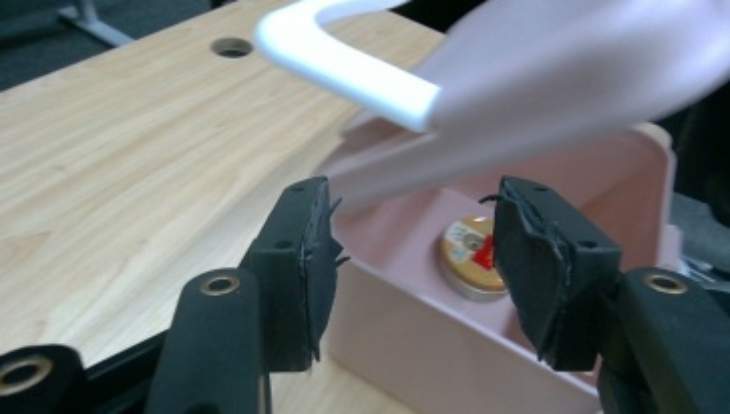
- How far are the surface at [218, 5] and the surface at [670, 382] from each other? Tell me briefly.
- 1.707 metres or so.
- When you look at this photo, can you tell me which of the two, the surface at [218, 5] or the surface at [264, 262], is positioned farther away from the camera that took it? Answer in a sentence.
- The surface at [218, 5] sits farther back.
- Tell me the distance between the camera and the surface at [266, 244]. Answer in a sentence.
- It's roughly 0.081 metres from the lens.
- what depth is the surface at [365, 384] at
Tell me briefly.
- Roughly 0.283 metres from the viewpoint.
